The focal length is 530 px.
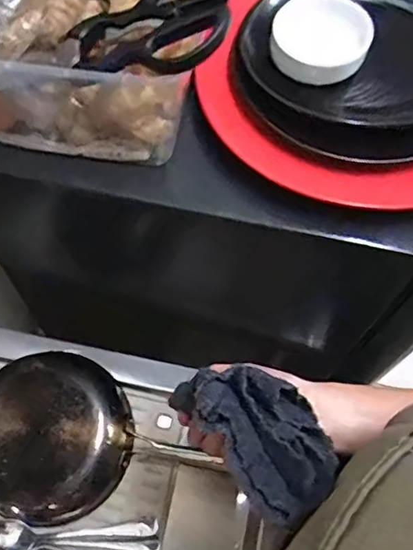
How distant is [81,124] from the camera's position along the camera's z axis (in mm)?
419

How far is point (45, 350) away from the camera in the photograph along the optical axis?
0.646 m

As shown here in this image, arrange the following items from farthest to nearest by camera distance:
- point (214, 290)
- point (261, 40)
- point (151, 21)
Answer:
point (214, 290), point (261, 40), point (151, 21)

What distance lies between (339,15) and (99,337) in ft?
1.557

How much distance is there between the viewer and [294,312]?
25.53 inches

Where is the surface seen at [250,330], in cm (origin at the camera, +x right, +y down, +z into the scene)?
(5.4, 7.6, 68.5)

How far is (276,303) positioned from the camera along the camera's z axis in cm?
65.5

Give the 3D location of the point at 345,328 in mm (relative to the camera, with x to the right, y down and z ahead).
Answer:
(158, 67, 632)

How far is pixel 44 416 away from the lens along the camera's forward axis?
1.839 feet

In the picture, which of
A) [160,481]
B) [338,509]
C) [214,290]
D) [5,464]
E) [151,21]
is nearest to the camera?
[338,509]

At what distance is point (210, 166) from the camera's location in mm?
459

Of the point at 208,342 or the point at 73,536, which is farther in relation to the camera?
the point at 208,342

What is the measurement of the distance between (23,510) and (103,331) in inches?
10.64

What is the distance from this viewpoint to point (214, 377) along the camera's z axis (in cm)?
40.3

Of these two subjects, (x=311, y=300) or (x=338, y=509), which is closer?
(x=338, y=509)

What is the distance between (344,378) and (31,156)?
0.446 m

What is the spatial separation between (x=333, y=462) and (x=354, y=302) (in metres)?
0.264

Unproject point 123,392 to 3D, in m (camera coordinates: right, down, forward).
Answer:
(-0.101, 0.143, 0.614)

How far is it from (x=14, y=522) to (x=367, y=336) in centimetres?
45.2

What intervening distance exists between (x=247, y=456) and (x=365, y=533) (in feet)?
0.390

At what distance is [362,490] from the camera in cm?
28.8

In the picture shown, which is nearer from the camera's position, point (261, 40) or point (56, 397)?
point (261, 40)

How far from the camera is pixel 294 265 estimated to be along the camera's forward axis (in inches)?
24.37
